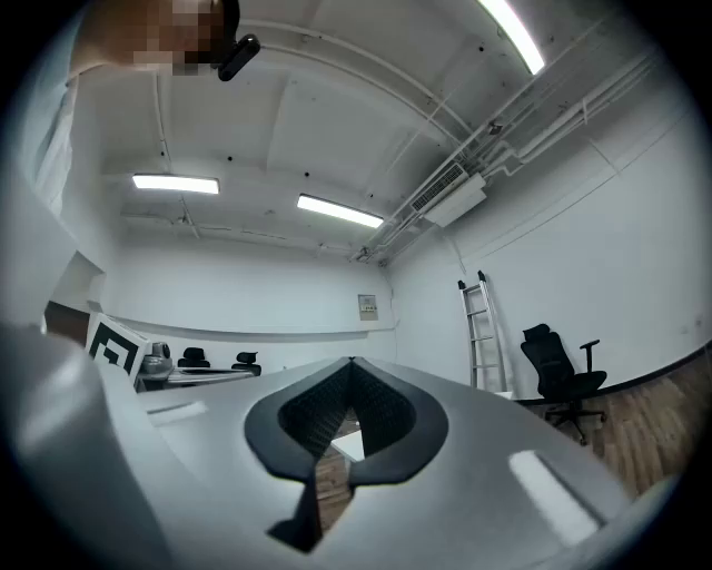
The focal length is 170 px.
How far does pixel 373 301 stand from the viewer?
127.24 inches

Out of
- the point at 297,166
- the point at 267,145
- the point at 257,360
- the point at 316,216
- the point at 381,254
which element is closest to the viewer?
the point at 267,145

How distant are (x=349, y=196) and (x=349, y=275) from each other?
1455 mm

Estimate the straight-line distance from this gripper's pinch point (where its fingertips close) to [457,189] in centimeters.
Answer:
225.2

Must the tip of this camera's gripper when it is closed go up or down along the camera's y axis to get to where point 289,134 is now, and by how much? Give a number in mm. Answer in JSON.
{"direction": "up", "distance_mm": 1613}

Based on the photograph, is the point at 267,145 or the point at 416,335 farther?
the point at 416,335

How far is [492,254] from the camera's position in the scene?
5.916ft

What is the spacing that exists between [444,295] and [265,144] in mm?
3070

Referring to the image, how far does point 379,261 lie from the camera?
141.75 inches

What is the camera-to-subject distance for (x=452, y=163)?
1.588 meters

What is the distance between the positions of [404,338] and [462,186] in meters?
2.629

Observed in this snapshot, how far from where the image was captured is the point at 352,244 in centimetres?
296.3

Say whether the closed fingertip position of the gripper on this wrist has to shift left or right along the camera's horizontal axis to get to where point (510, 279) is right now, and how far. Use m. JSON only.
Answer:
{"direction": "right", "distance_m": 1.818}

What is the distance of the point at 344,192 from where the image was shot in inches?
85.59

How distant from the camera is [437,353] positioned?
2351 millimetres

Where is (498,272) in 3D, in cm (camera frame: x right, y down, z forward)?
(175.0, -12.7, 171.8)

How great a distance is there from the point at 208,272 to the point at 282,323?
137.9 centimetres

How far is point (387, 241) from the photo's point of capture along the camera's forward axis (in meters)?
2.899

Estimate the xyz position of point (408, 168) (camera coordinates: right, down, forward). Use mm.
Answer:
(664, -1514, 1913)

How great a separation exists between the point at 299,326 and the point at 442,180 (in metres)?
2.758

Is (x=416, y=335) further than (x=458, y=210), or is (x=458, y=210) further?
(x=416, y=335)

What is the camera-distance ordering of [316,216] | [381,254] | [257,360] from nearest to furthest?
[257,360] < [316,216] < [381,254]

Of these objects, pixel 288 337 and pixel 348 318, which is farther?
pixel 348 318

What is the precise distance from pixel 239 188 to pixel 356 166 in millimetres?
1527

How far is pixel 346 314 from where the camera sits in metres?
2.872

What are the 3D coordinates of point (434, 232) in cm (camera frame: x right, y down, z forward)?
(129.1, -86.0, 263.9)

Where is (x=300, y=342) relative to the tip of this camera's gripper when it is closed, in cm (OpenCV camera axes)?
(-88.6, 87.1, 229.4)
